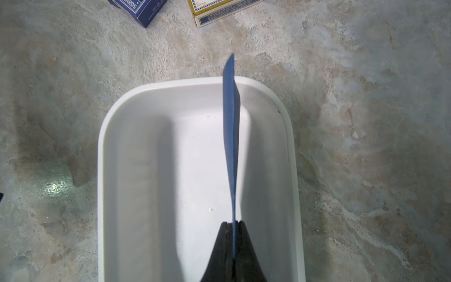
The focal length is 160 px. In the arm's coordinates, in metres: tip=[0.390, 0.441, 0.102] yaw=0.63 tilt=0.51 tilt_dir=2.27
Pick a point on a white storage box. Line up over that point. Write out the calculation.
White storage box: pixel (163, 196)
Spot straight below the gripper: (233, 188)
Error right in the picture: about -0.085 m
Error up in the picture: about -0.010 m
Picture right, in the arm's axes = (cos(yaw), sin(yaw)) = (cos(0.63), sin(0.63)) = (0.808, 0.589)
Picture up, in the arm's axes = (-sin(yaw), cos(yaw)) = (-0.589, 0.808)
Move = error right * picture right + error up * picture up = -0.085 * (0.808, 0.589) + (-0.010) * (-0.589, 0.808) = (-0.063, -0.058) m
New position = tip + move = (0.390, 0.441) + (-0.063, -0.058) = (0.327, 0.383) m
Length of the move = sqrt((-0.063)^2 + (-0.058)^2) = 0.086 m
Already lined up (within 0.02 m)? 0.086 >= 0.02, so no
